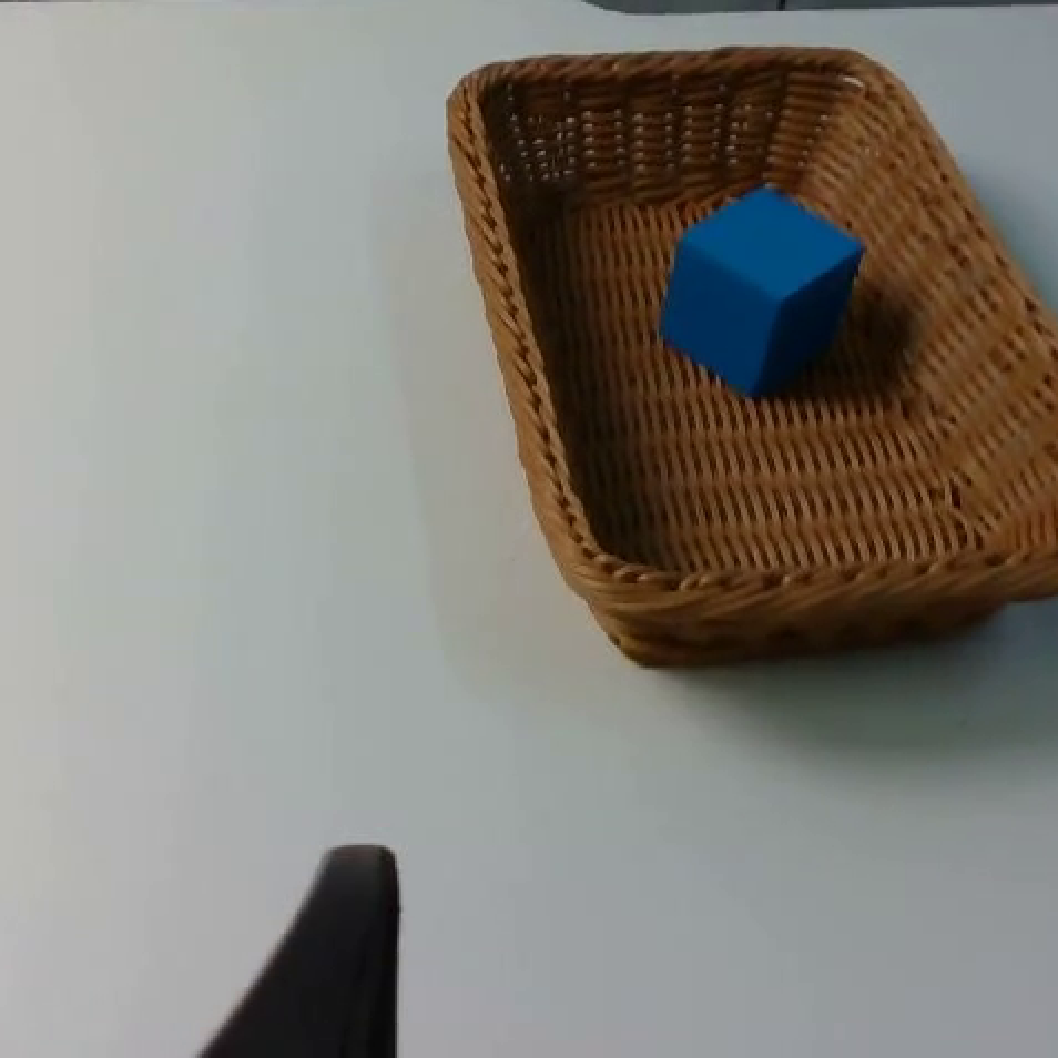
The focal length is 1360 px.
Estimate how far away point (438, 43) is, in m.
0.73
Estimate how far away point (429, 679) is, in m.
0.47
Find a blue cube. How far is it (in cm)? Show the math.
Location: (761, 289)
Opposite edges: (706, 370), (807, 208)
Span in the image = √((807 - 706)² + (370 - 208)²) = 191 px
Actual span ≈ 7.2 cm
Distance from the camera = focal length × actual span / span in the image = 1360 × 7.2 / 191 = 51.3 cm
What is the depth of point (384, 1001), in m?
0.09
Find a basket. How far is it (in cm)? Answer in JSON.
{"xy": [520, 418], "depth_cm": 46.7}
